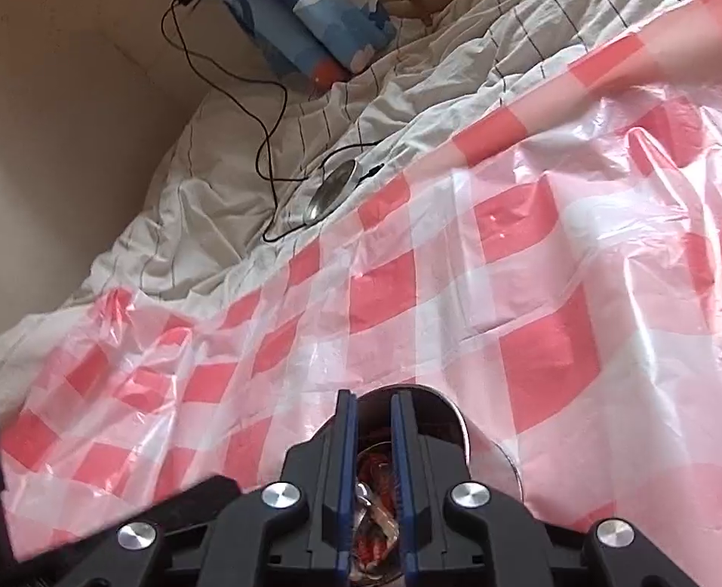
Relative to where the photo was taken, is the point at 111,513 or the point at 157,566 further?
the point at 111,513

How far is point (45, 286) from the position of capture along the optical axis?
75.5 cm

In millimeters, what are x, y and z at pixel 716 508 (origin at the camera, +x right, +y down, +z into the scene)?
(101, 62, 93)

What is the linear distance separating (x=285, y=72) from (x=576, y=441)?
88.0 cm

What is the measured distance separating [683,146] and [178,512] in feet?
0.991

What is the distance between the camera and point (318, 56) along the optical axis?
2.444ft

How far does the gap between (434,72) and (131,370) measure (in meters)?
0.544

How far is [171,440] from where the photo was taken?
41.0cm

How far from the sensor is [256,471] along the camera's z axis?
0.291 metres

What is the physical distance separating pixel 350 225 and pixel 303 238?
0.135 meters

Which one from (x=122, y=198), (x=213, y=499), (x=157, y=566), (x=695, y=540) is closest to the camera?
(x=157, y=566)

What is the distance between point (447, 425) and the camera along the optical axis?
0.607ft

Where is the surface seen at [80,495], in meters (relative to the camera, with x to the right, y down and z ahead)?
(-0.272, 0.194, 0.357)

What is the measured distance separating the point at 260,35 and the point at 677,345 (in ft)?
2.684

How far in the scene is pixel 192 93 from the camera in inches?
42.62

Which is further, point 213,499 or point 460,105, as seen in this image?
point 460,105

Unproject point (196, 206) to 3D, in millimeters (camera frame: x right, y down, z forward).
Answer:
(-271, -143, 721)

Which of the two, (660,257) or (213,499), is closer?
(213,499)

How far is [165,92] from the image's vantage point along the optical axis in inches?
43.48

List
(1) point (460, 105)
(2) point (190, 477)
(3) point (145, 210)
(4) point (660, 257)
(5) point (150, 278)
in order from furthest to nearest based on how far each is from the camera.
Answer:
(3) point (145, 210), (5) point (150, 278), (1) point (460, 105), (2) point (190, 477), (4) point (660, 257)

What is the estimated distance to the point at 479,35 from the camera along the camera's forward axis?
22.09 inches

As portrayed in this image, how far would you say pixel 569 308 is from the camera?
206 mm

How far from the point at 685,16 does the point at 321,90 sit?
65.3 cm
